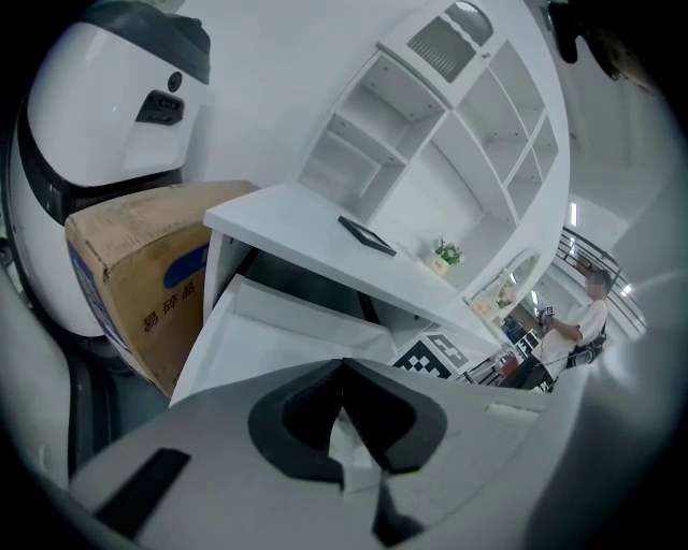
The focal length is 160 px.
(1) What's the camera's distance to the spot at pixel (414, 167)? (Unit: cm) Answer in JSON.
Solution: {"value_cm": 62.8}
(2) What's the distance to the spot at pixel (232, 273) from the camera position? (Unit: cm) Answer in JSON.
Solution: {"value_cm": 26.7}
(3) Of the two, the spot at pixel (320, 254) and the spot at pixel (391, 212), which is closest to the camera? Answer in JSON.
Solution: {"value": "spot at pixel (320, 254)"}
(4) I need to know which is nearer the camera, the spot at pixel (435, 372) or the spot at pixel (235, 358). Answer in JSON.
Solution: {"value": "spot at pixel (435, 372)"}
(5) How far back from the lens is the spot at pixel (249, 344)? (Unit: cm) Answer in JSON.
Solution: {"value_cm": 24.0}
